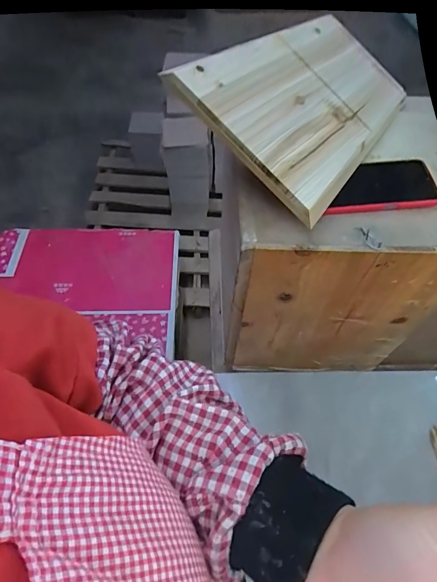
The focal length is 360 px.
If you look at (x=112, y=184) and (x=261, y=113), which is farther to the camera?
(x=112, y=184)

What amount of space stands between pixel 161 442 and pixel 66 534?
102mm

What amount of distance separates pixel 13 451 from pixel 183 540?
0.098 metres

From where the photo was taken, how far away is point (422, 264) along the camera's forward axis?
426mm

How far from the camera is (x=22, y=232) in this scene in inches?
48.34

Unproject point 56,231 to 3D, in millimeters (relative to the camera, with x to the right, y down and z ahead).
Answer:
(-577, -211, 1271)

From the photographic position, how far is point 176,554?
17.1cm

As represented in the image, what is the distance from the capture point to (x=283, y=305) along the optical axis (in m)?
0.512

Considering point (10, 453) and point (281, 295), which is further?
point (281, 295)

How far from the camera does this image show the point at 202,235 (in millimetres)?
1780

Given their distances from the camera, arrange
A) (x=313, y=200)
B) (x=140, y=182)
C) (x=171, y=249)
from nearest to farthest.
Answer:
(x=313, y=200) < (x=171, y=249) < (x=140, y=182)

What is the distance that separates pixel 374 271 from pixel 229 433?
0.305m

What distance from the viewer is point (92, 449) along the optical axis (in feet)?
0.572

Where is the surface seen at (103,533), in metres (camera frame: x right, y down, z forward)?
(-0.048, 0.102, 0.149)

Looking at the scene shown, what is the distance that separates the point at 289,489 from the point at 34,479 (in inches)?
5.36

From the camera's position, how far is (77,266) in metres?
1.319

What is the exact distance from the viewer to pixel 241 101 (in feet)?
1.312

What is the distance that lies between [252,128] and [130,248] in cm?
96.5

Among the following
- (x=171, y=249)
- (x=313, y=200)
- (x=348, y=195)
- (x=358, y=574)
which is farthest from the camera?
(x=171, y=249)

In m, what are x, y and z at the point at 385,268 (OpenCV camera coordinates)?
(0.204, -0.028, 0.434)

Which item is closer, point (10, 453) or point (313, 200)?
point (10, 453)

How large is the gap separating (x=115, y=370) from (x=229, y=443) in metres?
0.094

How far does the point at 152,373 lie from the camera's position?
10.34 inches
